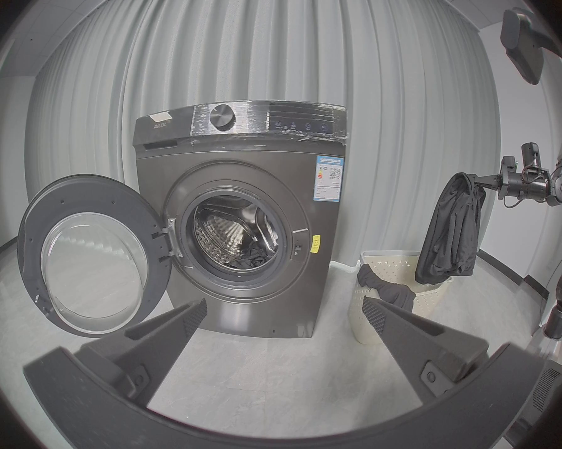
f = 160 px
Between the surface at 242,150 and the surface at 265,77, the object deeper in the scene is the surface at 265,77.
Judging by eye, the surface at 416,170 is 877 millimetres from the camera.
Subtracting the depth of the surface at 200,132 from that of the surface at 307,336 gives 283 millimetres.
The surface at 271,310 sits 548 millimetres from the camera.
Measured in 3D, the distance from the surface at 416,170 to the surface at 265,77 is 1113 millimetres.
The distance from the camera to the surface at 245,143 is 350 millimetres.
